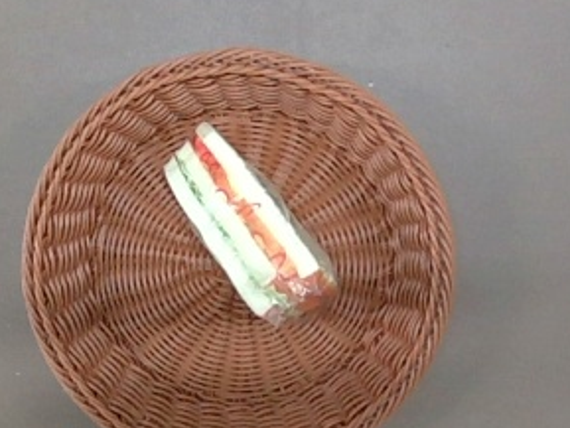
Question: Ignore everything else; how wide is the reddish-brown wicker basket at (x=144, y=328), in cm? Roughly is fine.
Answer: I'd put it at 29 cm.

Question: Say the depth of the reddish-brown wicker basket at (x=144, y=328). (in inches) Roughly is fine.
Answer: Close to 22 in.

